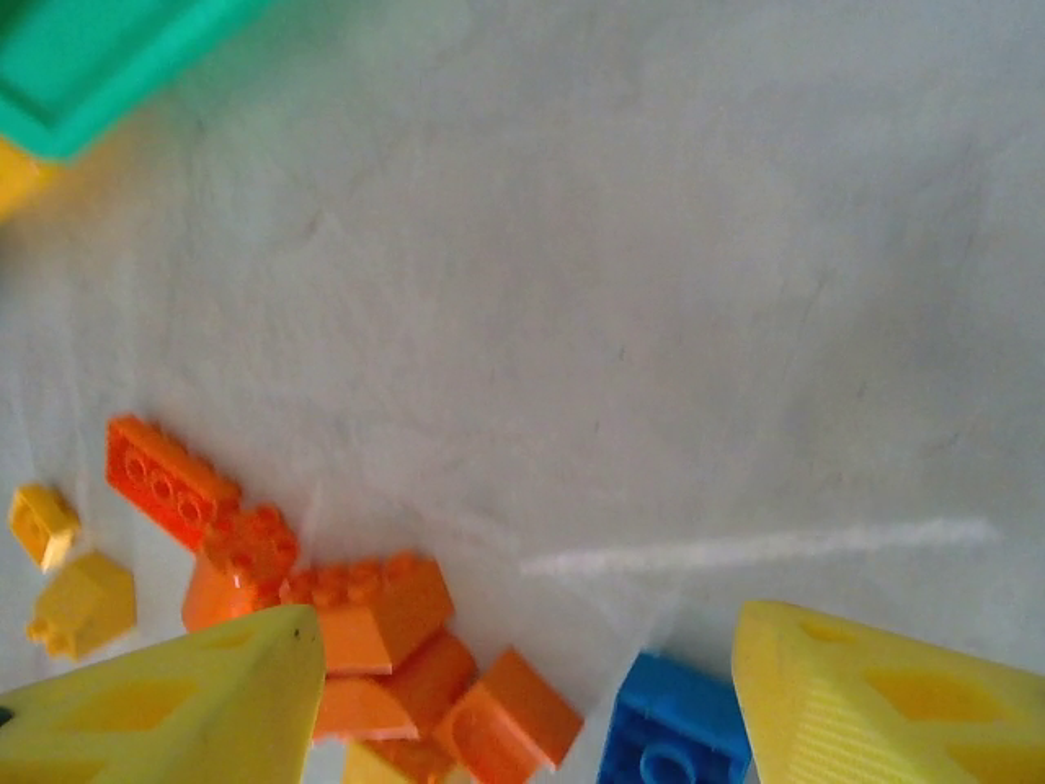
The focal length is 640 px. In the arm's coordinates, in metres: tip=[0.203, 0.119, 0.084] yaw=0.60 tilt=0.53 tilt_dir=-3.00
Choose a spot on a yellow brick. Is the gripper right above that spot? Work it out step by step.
Yellow brick: at (44, 526)
Where the gripper would land: (666, 473)
Gap right in the image ≈ -0.288 m
Gap up in the image ≈ -0.070 m
Image right, in the arm's axes = (cos(yaw), sin(yaw)) = (cos(0.60), sin(0.60)) = (0.825, 0.565)
Image up, in the arm's axes = (-sin(yaw), cos(yaw)) = (-0.565, 0.825)
Move = gap right × image right + gap up × image up = -0.288 × (0.825, 0.565) + (-0.070) × (-0.565, 0.825) = (-0.198, -0.220) m
Target = tip + move = (0.203, 0.119) + (-0.198, -0.220) = (0.005, -0.101) m
Length of the move = √((-0.198)² + (-0.220)²) = 0.296 m
Lined up (within 0.02 m)? 0.296 ≥ 0.02, so no
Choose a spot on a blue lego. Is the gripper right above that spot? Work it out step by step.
Blue lego: at (676, 727)
Where the gripper would land: (666, 473)
Gap right in the image ≈ 0.010 m
Gap up in the image ≈ -0.055 m
Image right, in the arm's axes = (cos(yaw), sin(yaw)) = (cos(0.60), sin(0.60)) = (0.825, 0.565)
Image up, in the arm's axes = (-sin(yaw), cos(yaw)) = (-0.565, 0.825)
Move = gap right × image right + gap up × image up = 0.010 × (0.825, 0.565) + (-0.055) × (-0.565, 0.825) = (0.039, -0.040) m
Target = tip + move = (0.203, 0.119) + (0.039, -0.040) = (0.242, 0.079) m
Length of the move = √(0.039² + (-0.040)²) = 0.056 m
Lined up (within 0.02 m)? 0.056 ≥ 0.02, so no
